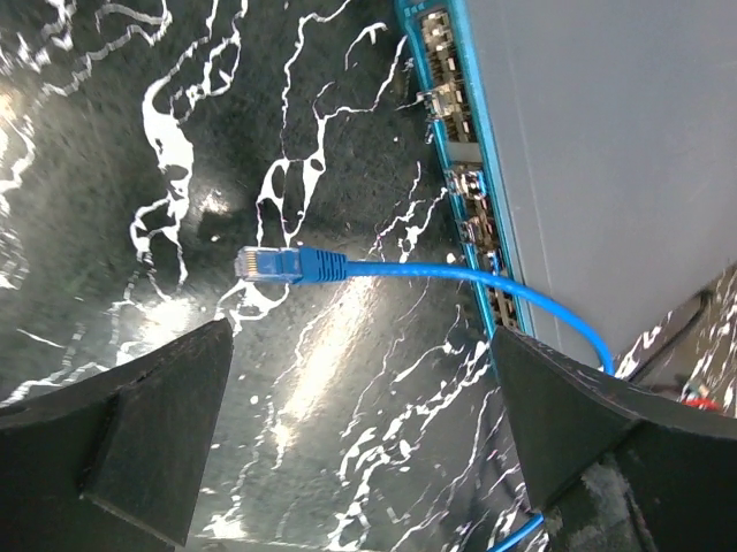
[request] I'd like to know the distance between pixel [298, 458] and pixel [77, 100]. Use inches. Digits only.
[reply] 7.8
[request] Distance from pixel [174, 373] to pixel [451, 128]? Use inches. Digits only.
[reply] 6.7
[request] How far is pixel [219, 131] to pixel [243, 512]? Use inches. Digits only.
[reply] 7.8
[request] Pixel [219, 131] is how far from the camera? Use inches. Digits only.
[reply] 7.3
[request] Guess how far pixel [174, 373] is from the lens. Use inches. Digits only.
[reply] 4.1
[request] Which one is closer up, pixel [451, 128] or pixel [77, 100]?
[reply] pixel [77, 100]
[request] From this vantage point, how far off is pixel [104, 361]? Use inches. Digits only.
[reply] 7.5
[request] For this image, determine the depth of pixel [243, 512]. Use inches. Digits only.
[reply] 9.6
